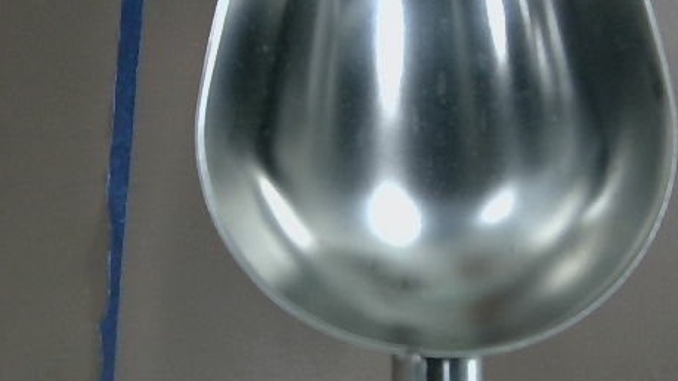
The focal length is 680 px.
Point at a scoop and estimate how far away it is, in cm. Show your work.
Pixel: (436, 133)
Endpoints: (198, 166), (674, 166)
Span in pixels = 674 - 198 = 476 px
Real span ≈ 9.4 cm
Distance from the camera = focal length · real span / span in pixels = 680 · 9.4 / 476 = 13.4 cm
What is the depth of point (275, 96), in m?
0.133
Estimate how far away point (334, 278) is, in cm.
11.9
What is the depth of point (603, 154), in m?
0.134
